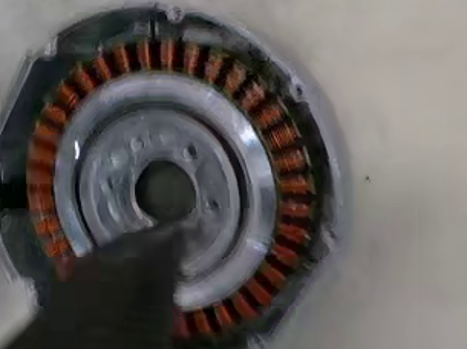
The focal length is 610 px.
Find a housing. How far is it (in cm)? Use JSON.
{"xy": [169, 185], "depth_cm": 15.7}
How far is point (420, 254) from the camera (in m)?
0.16
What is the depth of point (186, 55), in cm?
14.9
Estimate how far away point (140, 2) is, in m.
0.16
